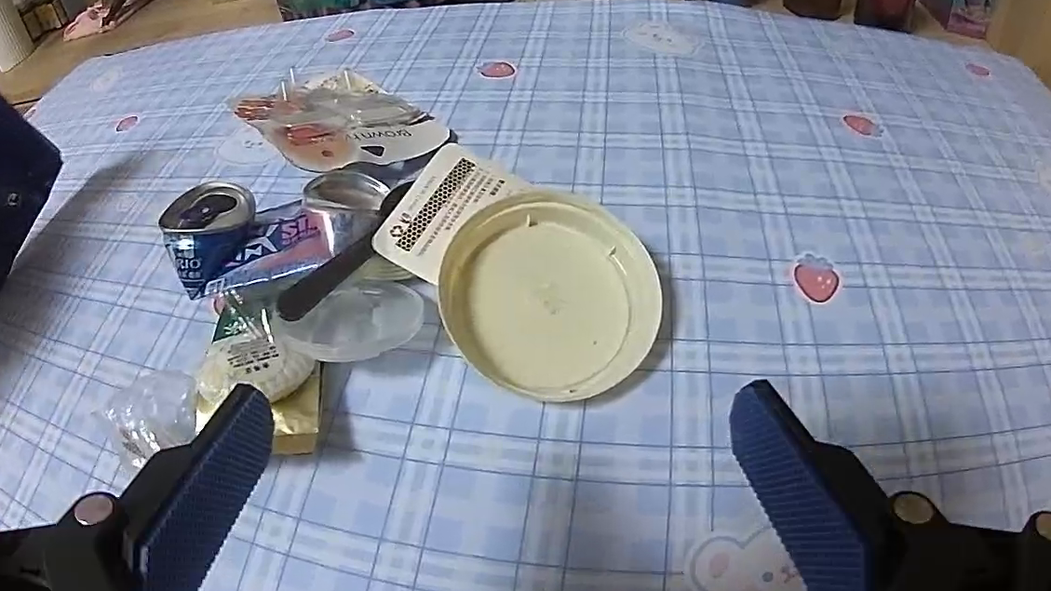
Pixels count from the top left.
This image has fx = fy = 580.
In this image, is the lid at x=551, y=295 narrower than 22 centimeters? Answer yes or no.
Yes
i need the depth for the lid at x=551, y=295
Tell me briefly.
About 24.2 centimeters from the camera.
